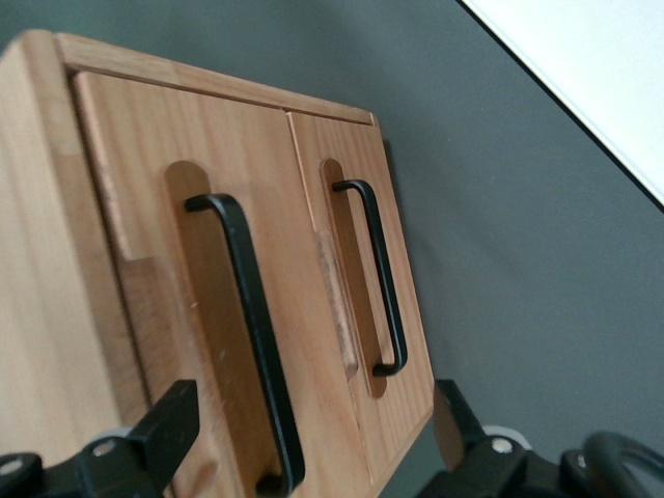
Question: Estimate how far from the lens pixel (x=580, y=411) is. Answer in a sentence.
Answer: The depth is 0.382 meters.

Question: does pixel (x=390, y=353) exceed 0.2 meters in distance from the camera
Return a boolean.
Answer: true

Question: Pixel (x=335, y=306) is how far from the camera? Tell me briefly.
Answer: About 0.308 meters.

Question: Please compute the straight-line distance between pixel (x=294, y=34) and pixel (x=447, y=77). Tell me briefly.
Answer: Approximately 0.205 meters.

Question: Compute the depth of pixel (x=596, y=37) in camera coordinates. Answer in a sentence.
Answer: The depth is 0.326 meters.

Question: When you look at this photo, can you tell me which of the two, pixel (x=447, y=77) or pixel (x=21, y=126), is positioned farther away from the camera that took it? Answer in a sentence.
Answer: Pixel (x=447, y=77) is further.

